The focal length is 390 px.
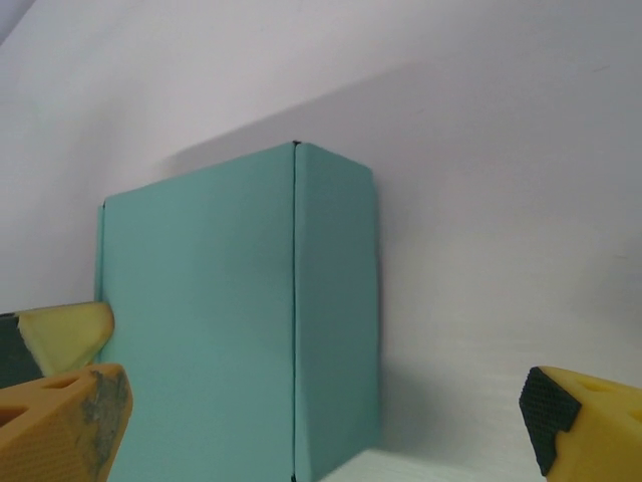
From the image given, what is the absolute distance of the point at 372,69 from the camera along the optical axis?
16.0 centimetres

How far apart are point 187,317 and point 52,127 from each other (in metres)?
0.331

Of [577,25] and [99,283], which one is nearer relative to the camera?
[577,25]

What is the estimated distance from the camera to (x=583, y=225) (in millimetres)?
113

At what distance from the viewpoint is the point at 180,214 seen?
166mm

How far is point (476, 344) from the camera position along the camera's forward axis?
129mm

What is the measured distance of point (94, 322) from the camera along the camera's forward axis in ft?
0.628

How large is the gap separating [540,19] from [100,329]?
22.3 centimetres

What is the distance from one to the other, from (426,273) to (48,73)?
44.2cm

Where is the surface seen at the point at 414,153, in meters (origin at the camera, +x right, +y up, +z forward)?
(0.034, 0.033, 0.147)

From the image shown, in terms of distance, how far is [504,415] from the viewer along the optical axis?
0.403 feet

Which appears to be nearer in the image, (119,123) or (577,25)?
(577,25)

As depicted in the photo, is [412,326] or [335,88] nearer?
[412,326]

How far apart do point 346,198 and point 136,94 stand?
217 mm

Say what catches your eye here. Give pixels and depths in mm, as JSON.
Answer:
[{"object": "box", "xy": [230, 321], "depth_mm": 141}]

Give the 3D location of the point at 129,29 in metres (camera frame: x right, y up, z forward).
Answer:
(-0.145, 0.158, 0.292)

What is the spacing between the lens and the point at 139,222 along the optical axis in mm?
186

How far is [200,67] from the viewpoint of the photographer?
23.4cm
